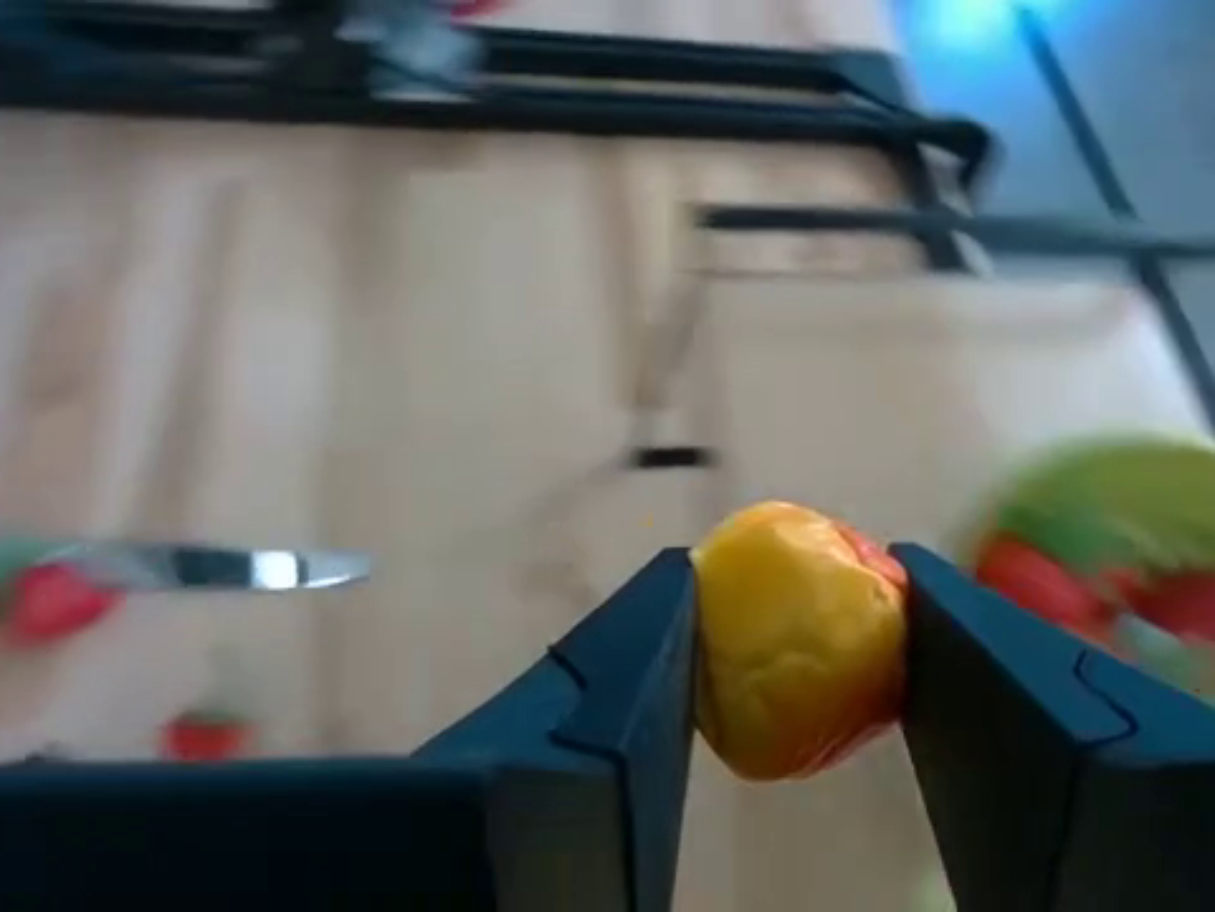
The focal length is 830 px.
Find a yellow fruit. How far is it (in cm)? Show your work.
Location: (798, 583)
Edges: (796, 504), (804, 772)
Size in pixels = sqrt((804 - 796)^2 + (772 - 504)^2) = 268 px
Actual size: about 3.1 cm
Depth = focal length * actual size / size in pixels = 830 * 3.1 / 268 = 9.6 cm
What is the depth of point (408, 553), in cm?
37.8
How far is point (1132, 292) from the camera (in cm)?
34.3
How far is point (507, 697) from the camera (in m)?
0.07
